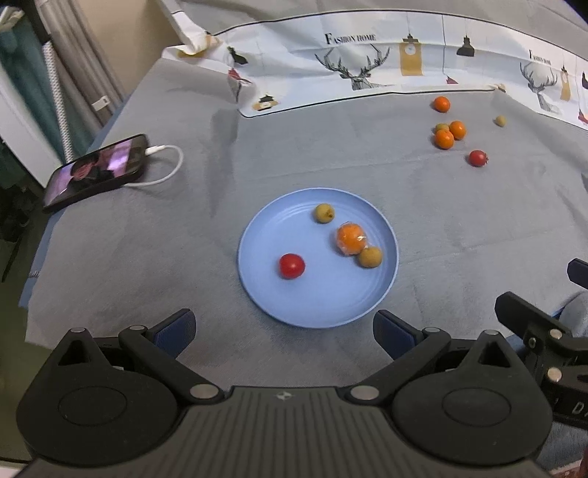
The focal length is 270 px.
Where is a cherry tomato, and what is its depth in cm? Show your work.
Position in the image: (291, 266)
Opposite edges: (278, 266), (305, 266)
Size in pixels = 305 − 278 = 27 px
Physical size ≈ 3.3 cm
Depth = focal length × physical size ÷ size in pixels = 270 × 3.3 ÷ 27 = 33.0 cm
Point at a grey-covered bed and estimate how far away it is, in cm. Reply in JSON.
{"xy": [147, 257], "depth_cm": 25.2}
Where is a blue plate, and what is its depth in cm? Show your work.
Position in the image: (257, 294)
Opposite edges: (237, 249), (398, 267)
Size in pixels = √((398 − 237)² + (267 − 249)²) = 162 px
Physical size ≈ 20.0 cm
Depth = focal length × physical size ÷ size in pixels = 270 × 20.0 ÷ 162 = 33.3 cm
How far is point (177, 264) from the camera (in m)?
0.276
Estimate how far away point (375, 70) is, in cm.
56.6
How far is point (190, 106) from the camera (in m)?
0.378
